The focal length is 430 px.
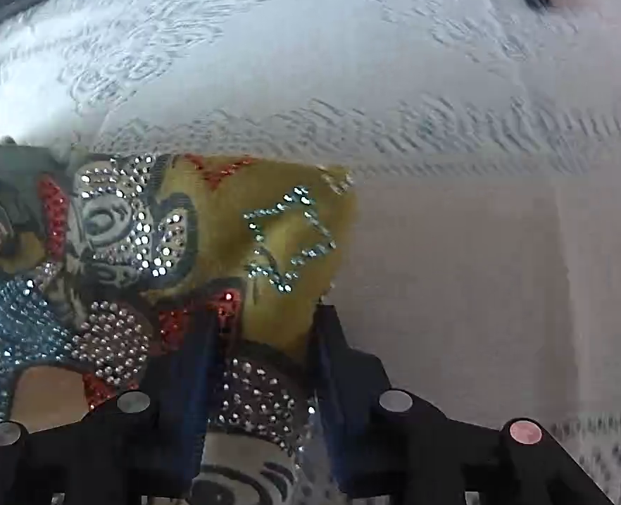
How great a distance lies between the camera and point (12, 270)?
0.448 feet

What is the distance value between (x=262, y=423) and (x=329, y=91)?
139 mm

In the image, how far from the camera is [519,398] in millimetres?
108

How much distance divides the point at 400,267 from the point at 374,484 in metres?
0.076

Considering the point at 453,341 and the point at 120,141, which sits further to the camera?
the point at 120,141

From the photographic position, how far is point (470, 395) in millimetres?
112

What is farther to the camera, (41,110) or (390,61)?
(41,110)

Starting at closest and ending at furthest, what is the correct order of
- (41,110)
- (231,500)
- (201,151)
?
(231,500)
(201,151)
(41,110)

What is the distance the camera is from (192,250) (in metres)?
0.124

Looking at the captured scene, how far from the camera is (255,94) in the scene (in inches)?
7.53

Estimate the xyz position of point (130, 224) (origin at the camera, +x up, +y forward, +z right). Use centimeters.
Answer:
(0.8, 13.1, -5.7)

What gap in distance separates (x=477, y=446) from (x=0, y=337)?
15.3 centimetres

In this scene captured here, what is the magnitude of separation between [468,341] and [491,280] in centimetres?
2.1

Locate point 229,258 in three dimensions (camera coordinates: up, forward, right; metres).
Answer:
(-0.002, 0.122, -0.023)

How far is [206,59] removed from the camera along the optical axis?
216 millimetres

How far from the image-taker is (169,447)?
0.233 ft

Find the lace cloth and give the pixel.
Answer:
(519, 218)

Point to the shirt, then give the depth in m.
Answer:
[105,310], 0.128 m

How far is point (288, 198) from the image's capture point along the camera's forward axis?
11.9 cm
